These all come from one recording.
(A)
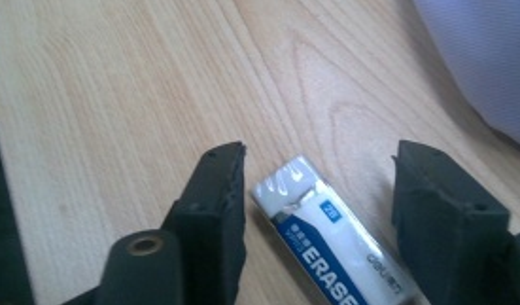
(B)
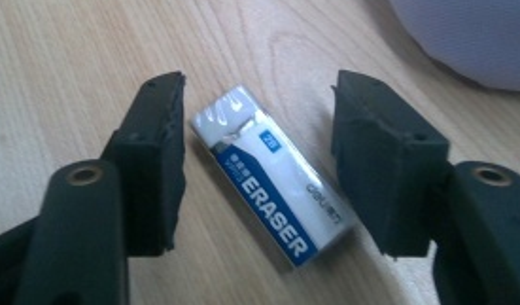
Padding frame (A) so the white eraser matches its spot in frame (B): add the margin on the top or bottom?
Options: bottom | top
bottom
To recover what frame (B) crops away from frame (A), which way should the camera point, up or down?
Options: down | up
up
